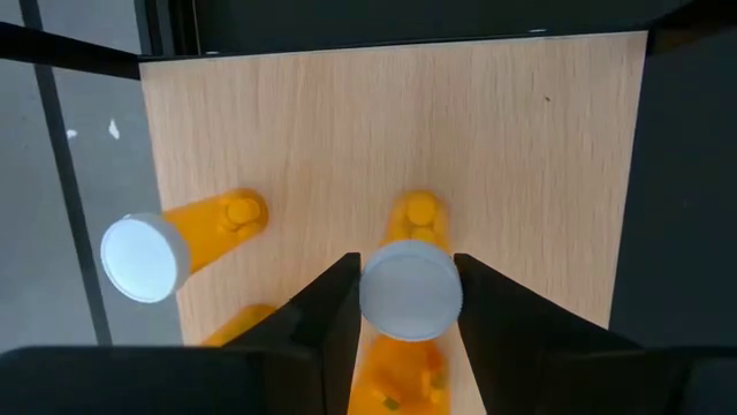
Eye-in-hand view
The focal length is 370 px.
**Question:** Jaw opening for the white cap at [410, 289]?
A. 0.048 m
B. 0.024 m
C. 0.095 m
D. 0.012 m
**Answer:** B.

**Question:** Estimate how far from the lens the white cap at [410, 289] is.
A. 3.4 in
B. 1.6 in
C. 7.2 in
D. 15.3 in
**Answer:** A.

